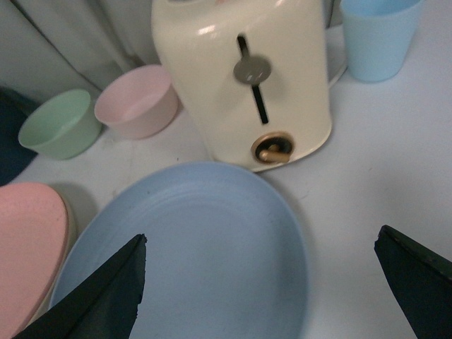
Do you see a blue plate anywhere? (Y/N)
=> Y.
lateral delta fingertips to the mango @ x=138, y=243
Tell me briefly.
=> I don't see a mango.
